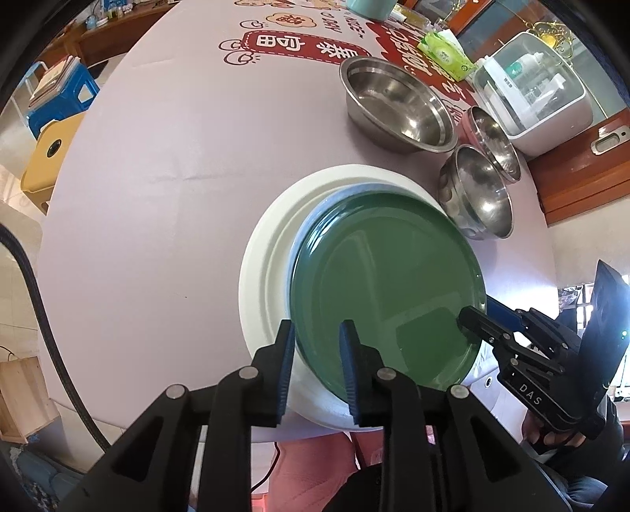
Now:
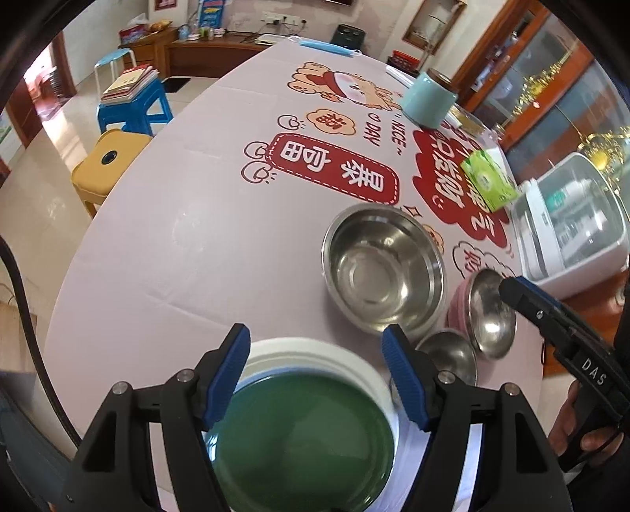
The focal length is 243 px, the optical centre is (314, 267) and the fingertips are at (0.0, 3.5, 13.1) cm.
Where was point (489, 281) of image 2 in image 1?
[483, 118]
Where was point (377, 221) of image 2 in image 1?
[374, 70]
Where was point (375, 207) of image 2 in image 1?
[369, 58]
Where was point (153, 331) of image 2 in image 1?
[170, 220]
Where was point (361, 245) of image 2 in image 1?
[366, 94]
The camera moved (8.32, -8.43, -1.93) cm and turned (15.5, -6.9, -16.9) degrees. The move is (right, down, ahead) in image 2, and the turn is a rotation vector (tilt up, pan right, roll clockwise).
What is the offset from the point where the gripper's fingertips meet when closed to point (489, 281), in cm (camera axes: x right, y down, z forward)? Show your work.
Same point in image 1: (483, 118)
Lens distortion: too large to triangulate
Depth ≈ 25.9 cm
Right of the camera ≈ 23.1 cm
Down from the camera ≈ 1.9 cm
From the fingertips = (right, down, depth) − fingertips = (23.1, 1.9, 25.9) − (0.0, 3.5, 13.1) = (23.1, -1.6, 12.8) cm
If I closed now, would that point be between the fingertips? no
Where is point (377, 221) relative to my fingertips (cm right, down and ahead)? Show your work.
Same point in image 1: (374, 70)
Lens distortion: too large to triangulate
Depth ≈ 26.9 cm
Right of the camera ≈ 7.3 cm
Down from the camera ≈ -5.3 cm
From the fingertips = (right, down, depth) − fingertips = (7.3, -5.3, 26.9) − (0.0, 3.5, 13.1) = (7.3, -8.8, 13.8) cm
If I closed now, would that point be between the fingertips? no
